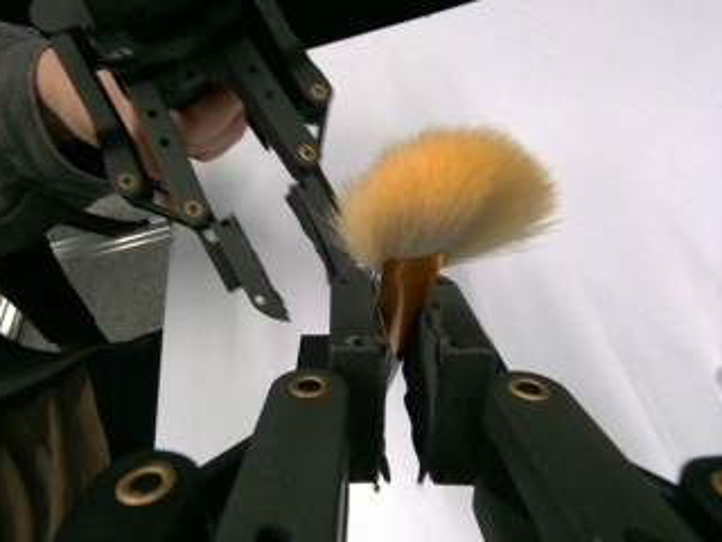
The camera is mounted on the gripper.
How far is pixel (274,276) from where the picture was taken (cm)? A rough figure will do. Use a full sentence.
The z-distance from the camera to pixel (274,276) is 33 cm.
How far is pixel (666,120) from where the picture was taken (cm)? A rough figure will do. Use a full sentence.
The z-distance from the camera to pixel (666,120) is 34 cm.
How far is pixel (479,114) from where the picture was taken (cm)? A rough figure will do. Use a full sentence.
The z-distance from the camera to pixel (479,114) is 38 cm.
